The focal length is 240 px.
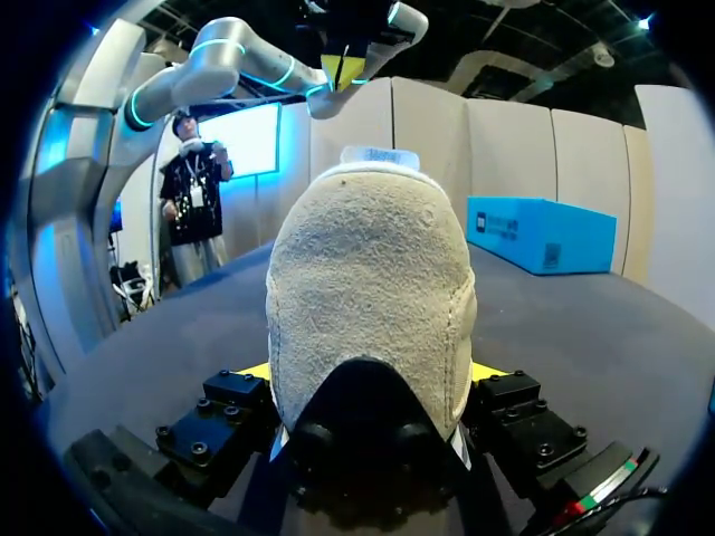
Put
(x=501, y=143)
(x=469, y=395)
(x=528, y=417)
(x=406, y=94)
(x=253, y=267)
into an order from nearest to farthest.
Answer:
(x=528, y=417) → (x=469, y=395) → (x=253, y=267) → (x=406, y=94) → (x=501, y=143)

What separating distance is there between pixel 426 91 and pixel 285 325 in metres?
2.037

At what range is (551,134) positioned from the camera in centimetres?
131.8

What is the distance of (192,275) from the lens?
1.190 metres

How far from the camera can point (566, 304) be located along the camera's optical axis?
9.44 inches

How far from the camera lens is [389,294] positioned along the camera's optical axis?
6.3 cm

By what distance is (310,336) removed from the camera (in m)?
0.063

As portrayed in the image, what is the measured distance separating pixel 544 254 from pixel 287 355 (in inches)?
17.69

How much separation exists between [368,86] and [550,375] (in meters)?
2.015

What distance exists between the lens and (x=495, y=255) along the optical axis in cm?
51.5

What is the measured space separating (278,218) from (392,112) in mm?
1274

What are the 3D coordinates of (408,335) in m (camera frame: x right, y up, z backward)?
(0.010, -0.016, -0.062)

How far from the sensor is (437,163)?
5.281ft

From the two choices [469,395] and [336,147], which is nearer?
[469,395]

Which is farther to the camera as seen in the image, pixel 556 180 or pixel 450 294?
pixel 556 180

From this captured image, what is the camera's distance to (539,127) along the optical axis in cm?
134.9

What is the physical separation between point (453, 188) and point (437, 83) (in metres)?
3.763

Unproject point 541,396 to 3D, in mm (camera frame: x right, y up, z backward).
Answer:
(115, -83, -114)

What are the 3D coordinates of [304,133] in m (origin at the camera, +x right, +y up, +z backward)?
(-0.597, 1.235, -1.724)

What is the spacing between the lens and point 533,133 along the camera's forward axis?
139.3 cm

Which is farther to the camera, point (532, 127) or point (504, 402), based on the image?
point (532, 127)

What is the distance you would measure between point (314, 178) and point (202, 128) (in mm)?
1280

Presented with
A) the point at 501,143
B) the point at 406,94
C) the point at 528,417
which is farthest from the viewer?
the point at 501,143
